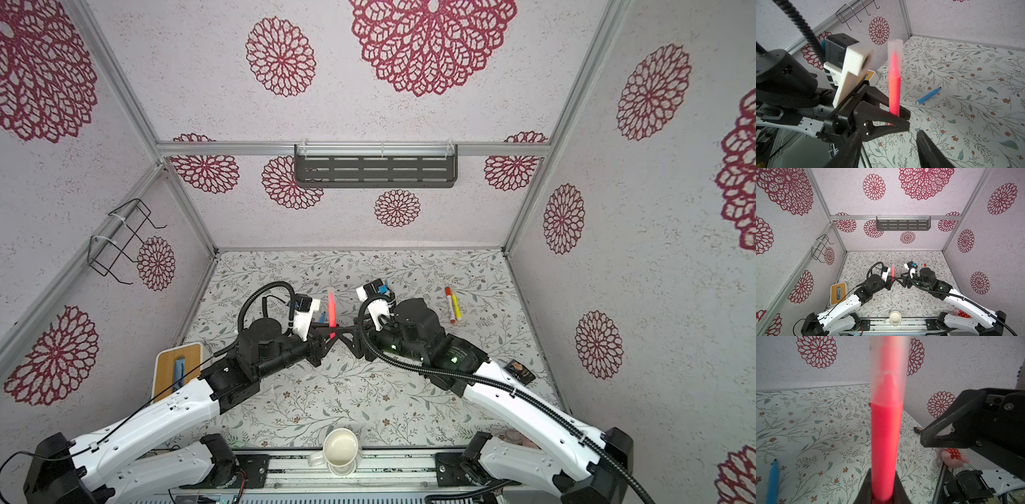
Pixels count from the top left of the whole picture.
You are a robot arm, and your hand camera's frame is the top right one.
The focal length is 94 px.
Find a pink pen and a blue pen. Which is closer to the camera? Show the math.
Pink pen: pixel (894, 93), depth ≈ 11.7 cm
Blue pen: pixel (928, 96), depth ≈ 40.7 cm
Comparison: 11.7 < 40.7
Closer: pink pen
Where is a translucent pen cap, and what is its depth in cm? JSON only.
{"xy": [895, 58], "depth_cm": 9.7}
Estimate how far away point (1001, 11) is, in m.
0.37
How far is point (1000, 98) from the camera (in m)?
0.31
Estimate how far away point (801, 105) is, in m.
0.14
